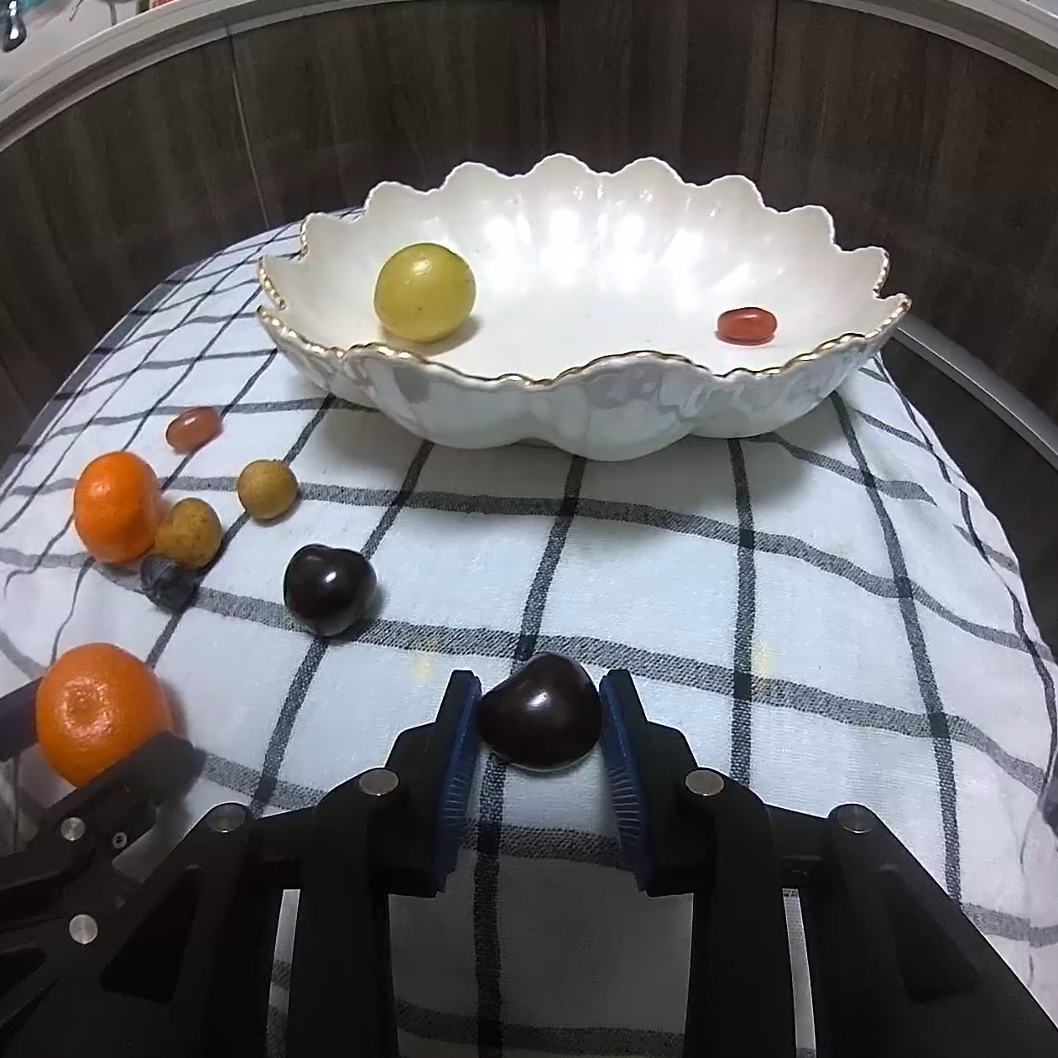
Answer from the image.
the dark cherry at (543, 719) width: 1 inch.
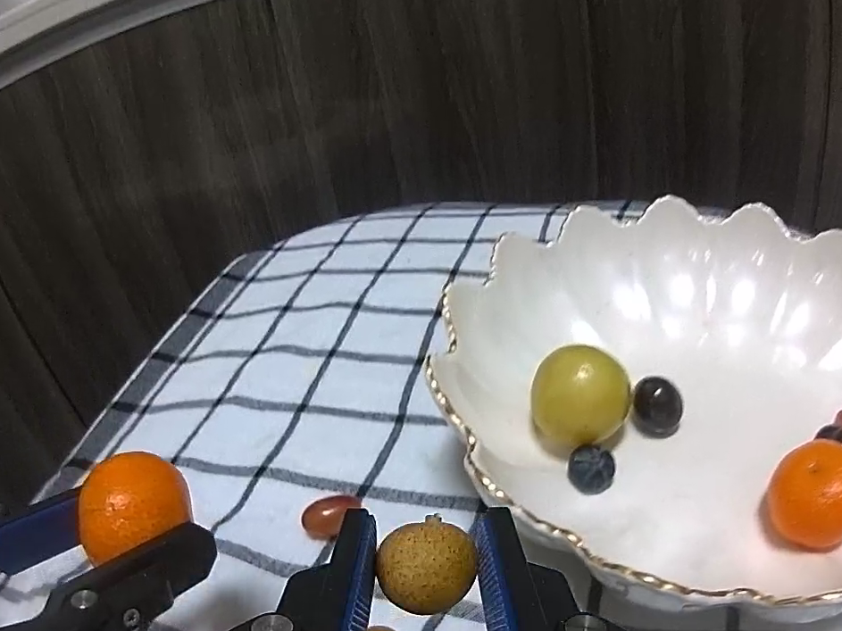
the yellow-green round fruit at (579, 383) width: 2 inches.
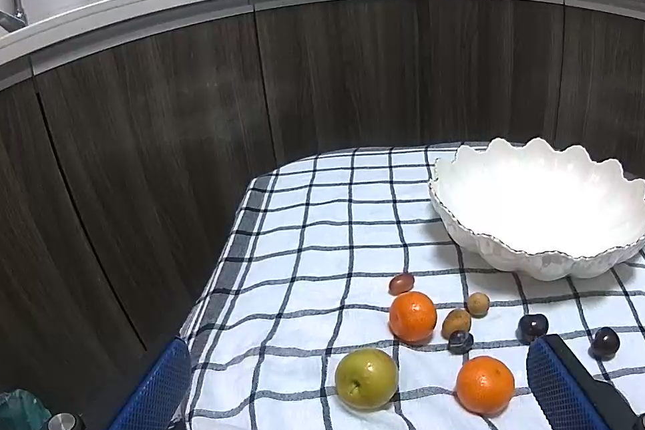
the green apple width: 2 inches.
